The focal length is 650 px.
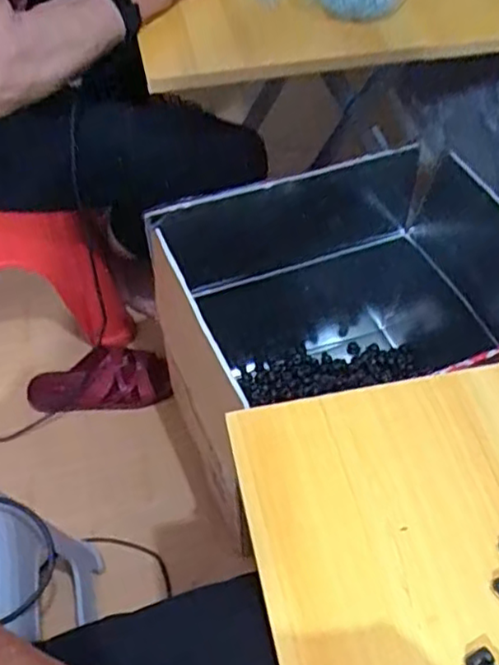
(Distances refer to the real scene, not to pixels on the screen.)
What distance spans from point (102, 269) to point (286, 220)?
0.33 m

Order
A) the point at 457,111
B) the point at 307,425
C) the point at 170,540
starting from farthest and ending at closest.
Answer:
the point at 457,111
the point at 170,540
the point at 307,425

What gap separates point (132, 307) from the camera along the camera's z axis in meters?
1.14

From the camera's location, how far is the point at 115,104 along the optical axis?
0.81 metres

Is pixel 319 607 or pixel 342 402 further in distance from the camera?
pixel 342 402

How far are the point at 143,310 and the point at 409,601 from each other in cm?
86.6

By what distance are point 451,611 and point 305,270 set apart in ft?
2.06

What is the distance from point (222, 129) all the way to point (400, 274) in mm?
394

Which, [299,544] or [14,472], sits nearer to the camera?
[299,544]

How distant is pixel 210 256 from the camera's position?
0.84m

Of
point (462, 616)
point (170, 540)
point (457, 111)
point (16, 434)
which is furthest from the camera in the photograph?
point (457, 111)

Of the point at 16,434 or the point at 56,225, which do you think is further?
the point at 16,434

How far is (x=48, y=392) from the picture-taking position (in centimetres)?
102.9

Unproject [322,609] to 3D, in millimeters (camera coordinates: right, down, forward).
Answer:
(41, 155, 348)

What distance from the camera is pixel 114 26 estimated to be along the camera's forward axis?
738mm

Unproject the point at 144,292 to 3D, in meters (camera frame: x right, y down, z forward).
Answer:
(-0.176, -0.065, 1.113)

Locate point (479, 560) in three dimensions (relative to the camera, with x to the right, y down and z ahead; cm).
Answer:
(13.4, 13.3, 36.2)

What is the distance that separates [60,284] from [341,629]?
0.81 m

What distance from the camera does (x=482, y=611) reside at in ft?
1.13

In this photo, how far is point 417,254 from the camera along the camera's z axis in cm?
101.9

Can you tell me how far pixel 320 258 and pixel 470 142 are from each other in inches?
23.91

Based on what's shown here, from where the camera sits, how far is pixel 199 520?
899 millimetres

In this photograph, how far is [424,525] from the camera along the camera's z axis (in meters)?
0.38
